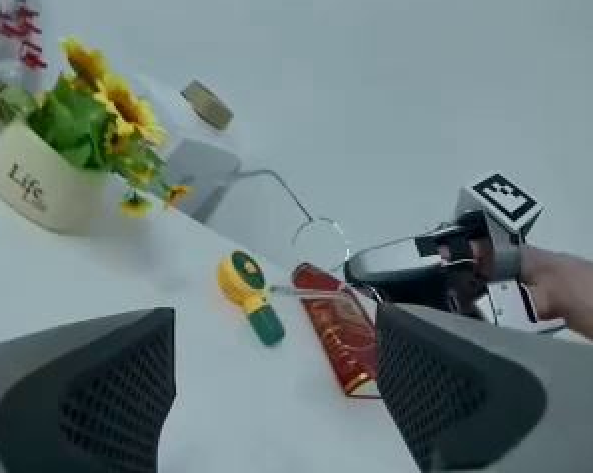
Question: Where along the depth axis is point (448, 88), counting from the camera? A rough figure will do.
Answer: Close to 28in.

Question: distance from point (238, 378) to point (384, 254)? A rough figure will do.
Answer: 9in

Question: Can you tell how far point (406, 80) is from the camera? A rough figure will do.
Answer: It's about 29in away.

Question: distance from camera to point (76, 42)? A rough figure will do.
Answer: That's 8in.

Question: Let me know whether point (150, 138) is farther from the camera than 25in. Answer yes or no.
Answer: no

